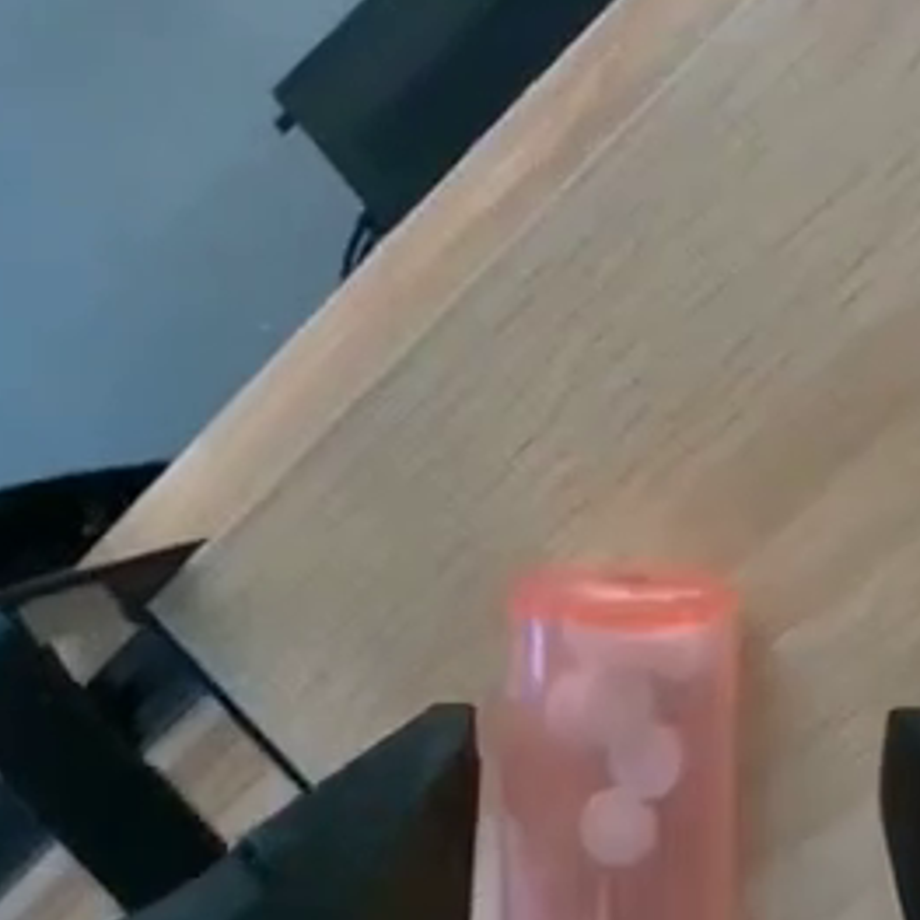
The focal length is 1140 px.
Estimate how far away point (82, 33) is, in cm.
73.7
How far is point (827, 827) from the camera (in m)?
0.119
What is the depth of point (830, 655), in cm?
11.6
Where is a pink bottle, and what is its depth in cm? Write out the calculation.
Pixel: (617, 781)
Edge pixels: (505, 878), (732, 878)
Size in the image = 732 - 505 = 227 px
Actual size ≈ 2.3 cm
Distance = focal length · actual size / size in the image = 1140 · 2.3 / 227 = 11.6 cm
